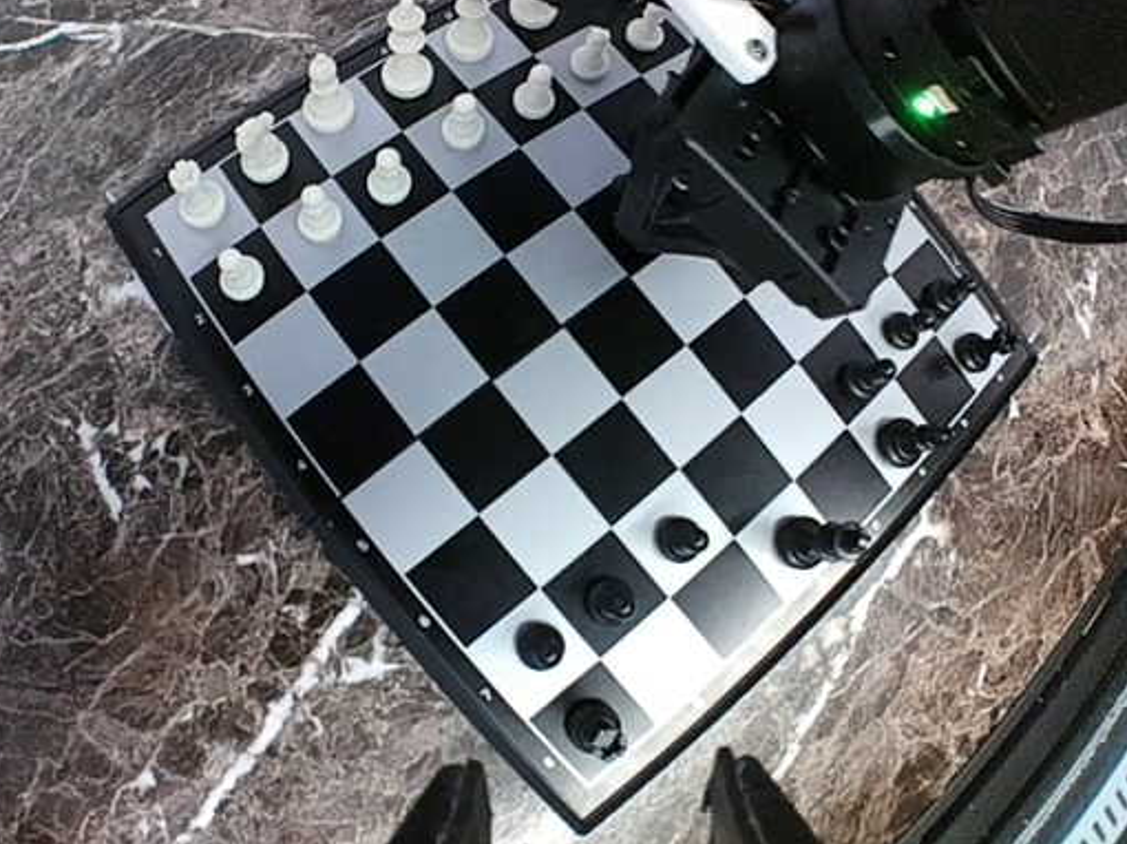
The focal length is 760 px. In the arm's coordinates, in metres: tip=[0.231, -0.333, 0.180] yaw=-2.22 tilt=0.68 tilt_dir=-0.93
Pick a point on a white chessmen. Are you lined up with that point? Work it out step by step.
White chessmen: at (199, 195)
Where the gripper would land if it went straight down: (493, 661)
Gap right in the picture ≈ -0.108 m
Gap up in the picture ≈ 0.154 m
Picture right, in the arm's axes = (cos(yaw), sin(yaw)) = (cos(-2.22), sin(-2.22)) = (-0.605, -0.797)
Picture up, in the arm's axes = (-sin(yaw), cos(yaw)) = (0.797, -0.605)
Move = gap right × picture right + gap up × picture up = -0.108 × (-0.605, -0.797) + 0.154 × (0.797, -0.605) = (0.188, -0.007) m
Target = tip + move = (0.231, -0.333) + (0.188, -0.007) = (0.419, -0.340) m
Length of the move = √(0.188² + (-0.007)²) = 0.188 m
Lined up (within 0.02 m)? 0.188 ≥ 0.02, so no
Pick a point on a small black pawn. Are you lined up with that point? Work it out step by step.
Small black pawn: at (681, 542)
Where the gripper would land if it went straight down: (493, 661)
Gap right in the picture ≈ 0.062 m
Gap up in the picture ≈ 0.039 m
Picture right, in the arm's axes = (cos(yaw), sin(yaw)) = (cos(-2.22), sin(-2.22)) = (-0.605, -0.797)
Picture up, in the arm's axes = (-sin(yaw), cos(yaw)) = (0.797, -0.605)
Move = gap right × picture right + gap up × picture up = 0.062 × (-0.605, -0.797) + 0.039 × (0.797, -0.605) = (-0.006, -0.073) m
Target = tip + move = (0.231, -0.333) + (-0.006, -0.073) = (0.225, -0.406) m
Length of the move = √((-0.006)² + (-0.073)²) = 0.073 m
Lined up (within 0.02 m)? 0.073 ≥ 0.02, so no
